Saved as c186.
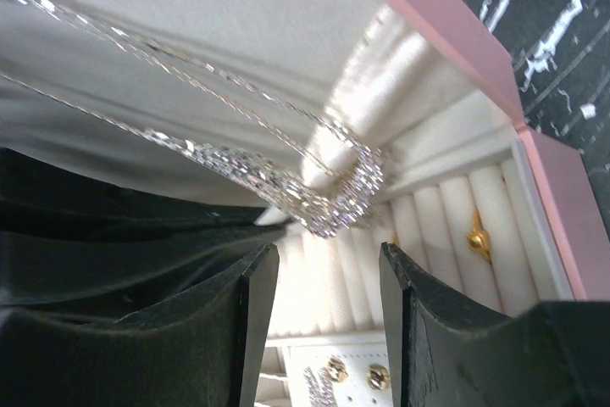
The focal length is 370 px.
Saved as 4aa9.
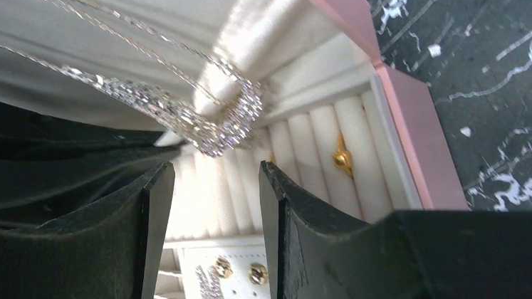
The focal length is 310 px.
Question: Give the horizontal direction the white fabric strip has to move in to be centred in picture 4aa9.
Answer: Left

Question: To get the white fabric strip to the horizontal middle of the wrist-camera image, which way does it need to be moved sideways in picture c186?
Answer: Left

